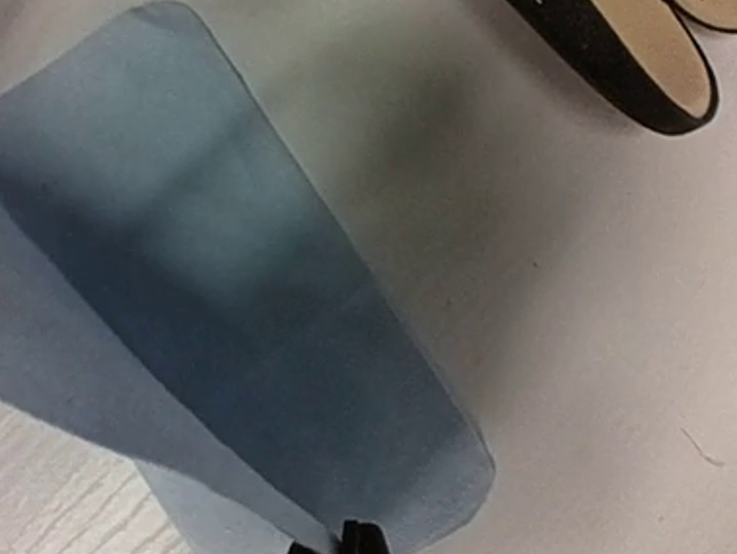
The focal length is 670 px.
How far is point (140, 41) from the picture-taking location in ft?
0.466

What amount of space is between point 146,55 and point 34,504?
109mm

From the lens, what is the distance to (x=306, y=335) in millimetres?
144

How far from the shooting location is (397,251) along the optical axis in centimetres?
14.6

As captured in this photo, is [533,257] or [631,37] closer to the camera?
[631,37]

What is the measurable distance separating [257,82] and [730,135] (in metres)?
0.120

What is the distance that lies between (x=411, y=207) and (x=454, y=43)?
1.58 inches

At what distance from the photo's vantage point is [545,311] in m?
0.148

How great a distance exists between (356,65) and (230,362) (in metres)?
0.072

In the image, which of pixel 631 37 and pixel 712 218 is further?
pixel 712 218

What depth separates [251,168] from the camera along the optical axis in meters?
0.143

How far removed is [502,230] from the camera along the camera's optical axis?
14.8 centimetres

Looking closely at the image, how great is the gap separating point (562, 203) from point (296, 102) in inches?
2.56

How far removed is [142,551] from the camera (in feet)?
0.457

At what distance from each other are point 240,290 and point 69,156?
5.0 centimetres

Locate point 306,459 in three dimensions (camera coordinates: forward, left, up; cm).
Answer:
(14.3, 1.3, -4.0)

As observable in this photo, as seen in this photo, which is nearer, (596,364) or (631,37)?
(631,37)

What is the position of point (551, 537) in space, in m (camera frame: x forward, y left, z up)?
(0.147, -0.044, -0.062)

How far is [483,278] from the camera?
0.147m

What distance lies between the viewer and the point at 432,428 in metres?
0.145

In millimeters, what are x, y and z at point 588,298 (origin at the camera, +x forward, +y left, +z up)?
(149, -51, -5)
